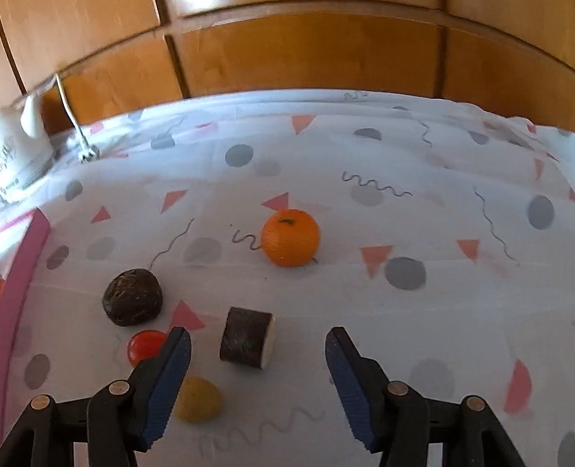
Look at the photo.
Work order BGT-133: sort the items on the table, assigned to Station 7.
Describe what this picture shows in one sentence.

A black gripper reaches over a white tablecloth patterned with triangles and dots, where several small round items and a short dark object are spread out.

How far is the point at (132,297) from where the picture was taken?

6.0 inches

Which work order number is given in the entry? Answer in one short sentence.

The work order number is BGT-133.

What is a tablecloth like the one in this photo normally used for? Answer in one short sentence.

It is used to cover and protect or decorate a table.

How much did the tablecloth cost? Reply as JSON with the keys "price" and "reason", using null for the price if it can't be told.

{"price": null, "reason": "The photo does not show what the tablecloth cost."}

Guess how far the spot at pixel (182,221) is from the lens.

9.1 inches

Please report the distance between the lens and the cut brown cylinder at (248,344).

4.9 inches

